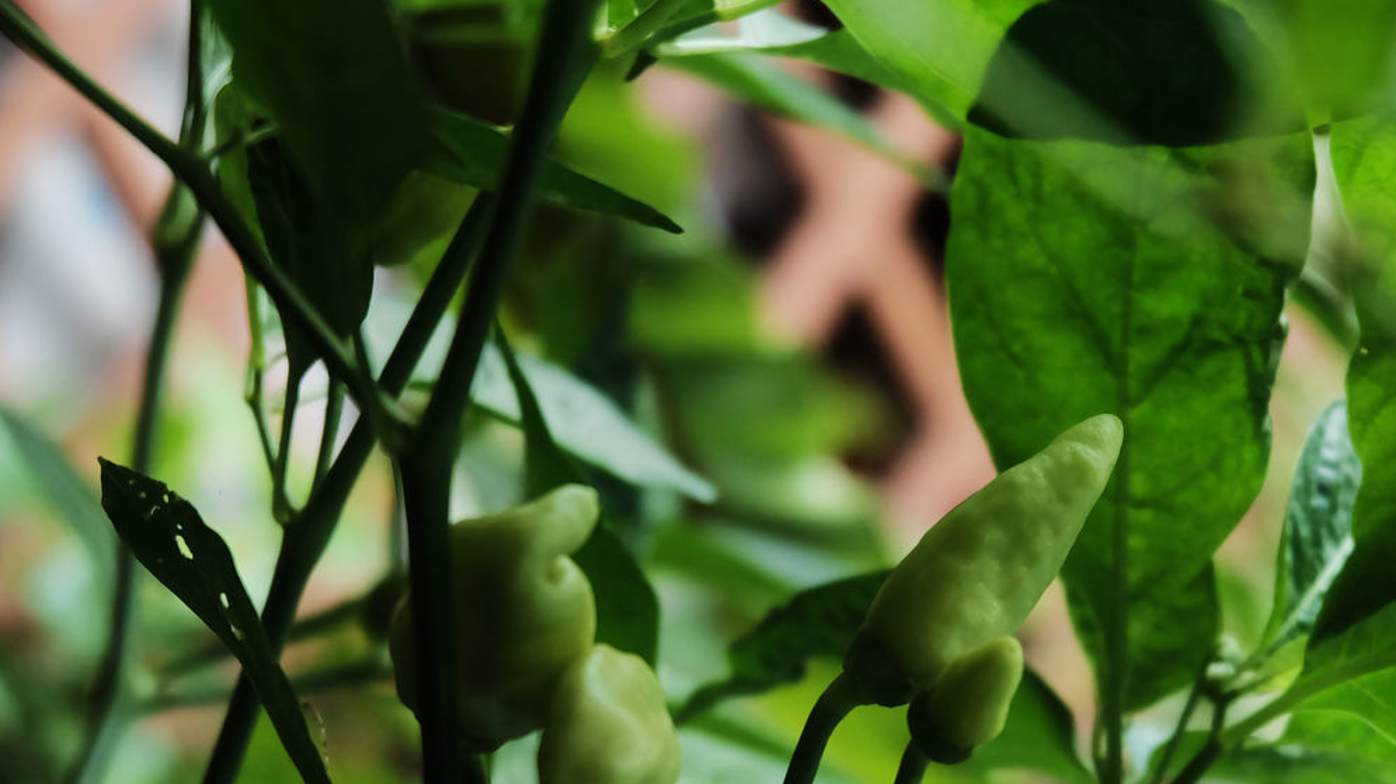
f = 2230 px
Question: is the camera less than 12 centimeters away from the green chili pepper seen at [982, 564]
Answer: no

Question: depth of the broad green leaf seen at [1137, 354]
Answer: 29.9 centimeters

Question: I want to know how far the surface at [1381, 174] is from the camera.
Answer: 27.8 centimeters

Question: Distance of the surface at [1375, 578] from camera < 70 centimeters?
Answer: yes

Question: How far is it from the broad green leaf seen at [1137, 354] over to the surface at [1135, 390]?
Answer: 0.5 centimeters

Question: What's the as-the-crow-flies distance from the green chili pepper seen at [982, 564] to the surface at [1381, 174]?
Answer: 7.3 centimeters

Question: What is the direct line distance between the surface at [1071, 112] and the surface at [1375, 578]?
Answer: 7.4 centimeters

